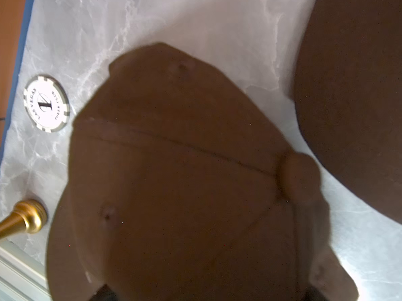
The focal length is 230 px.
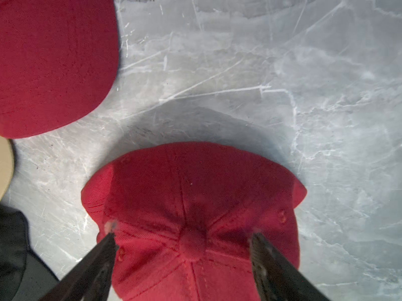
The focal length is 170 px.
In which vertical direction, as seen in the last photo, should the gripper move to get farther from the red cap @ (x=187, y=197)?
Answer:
down
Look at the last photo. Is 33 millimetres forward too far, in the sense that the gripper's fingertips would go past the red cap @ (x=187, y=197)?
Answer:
yes
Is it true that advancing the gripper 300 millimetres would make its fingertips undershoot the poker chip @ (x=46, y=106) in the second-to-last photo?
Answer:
no
